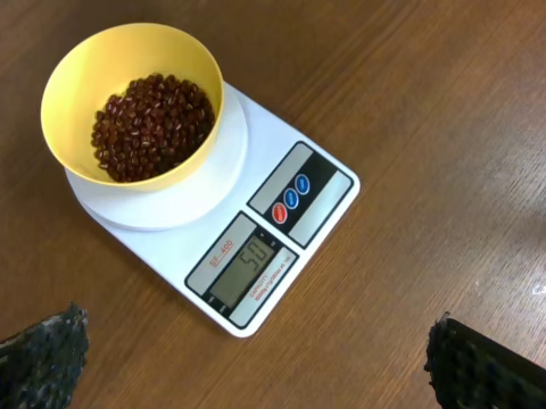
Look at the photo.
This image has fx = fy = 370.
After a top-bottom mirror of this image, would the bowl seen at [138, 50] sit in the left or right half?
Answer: Left.
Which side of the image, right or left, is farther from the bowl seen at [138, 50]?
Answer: Right.
